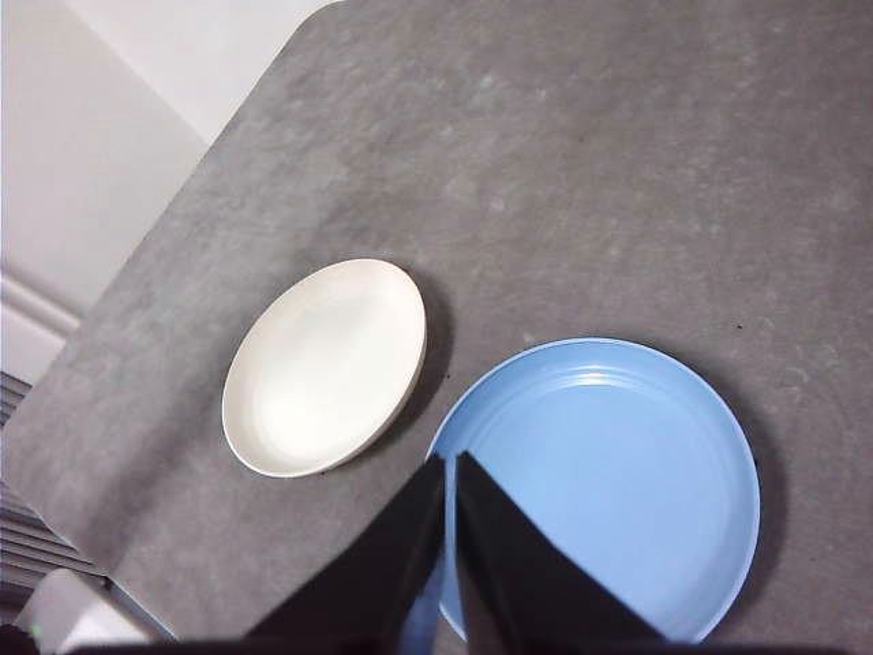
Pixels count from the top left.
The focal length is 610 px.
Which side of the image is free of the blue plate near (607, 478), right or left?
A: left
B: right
A
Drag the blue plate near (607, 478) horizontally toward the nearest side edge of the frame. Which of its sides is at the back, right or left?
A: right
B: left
B
